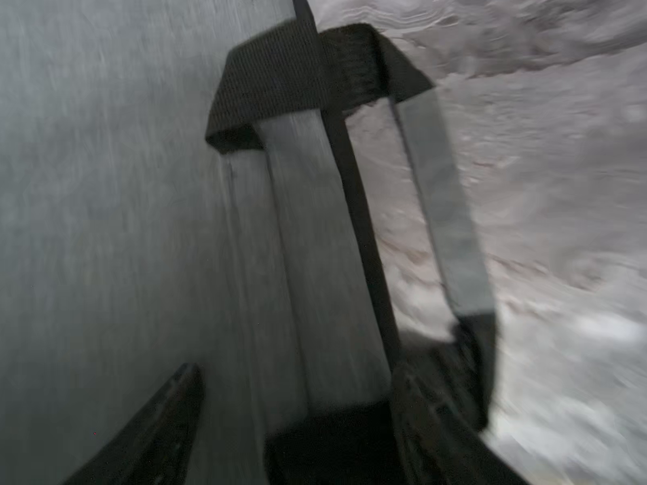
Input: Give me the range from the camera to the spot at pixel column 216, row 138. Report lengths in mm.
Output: ~103 mm
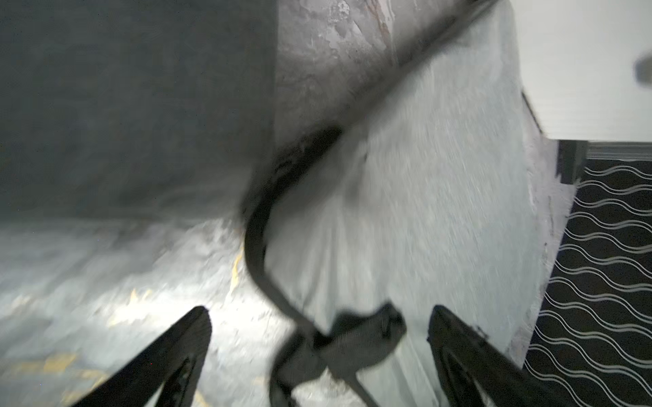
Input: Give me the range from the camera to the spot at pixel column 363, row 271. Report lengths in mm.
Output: ~158 mm
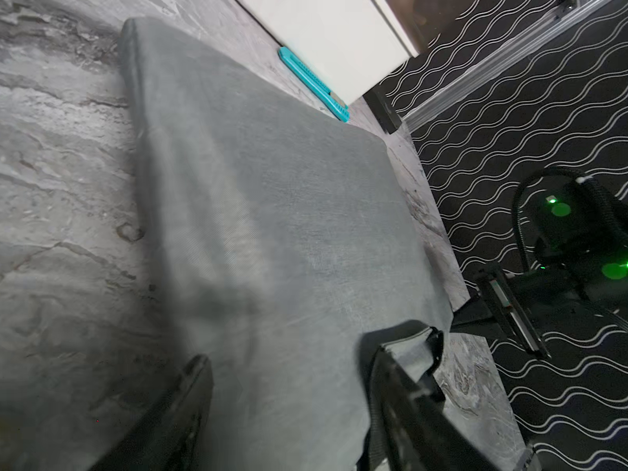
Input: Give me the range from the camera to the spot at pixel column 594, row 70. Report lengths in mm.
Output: ~570 mm
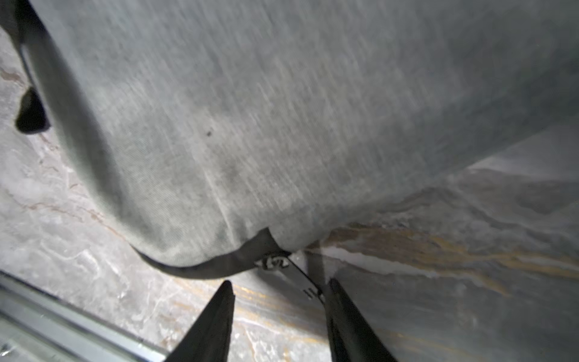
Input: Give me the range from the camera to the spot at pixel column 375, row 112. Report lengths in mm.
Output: ~73 mm
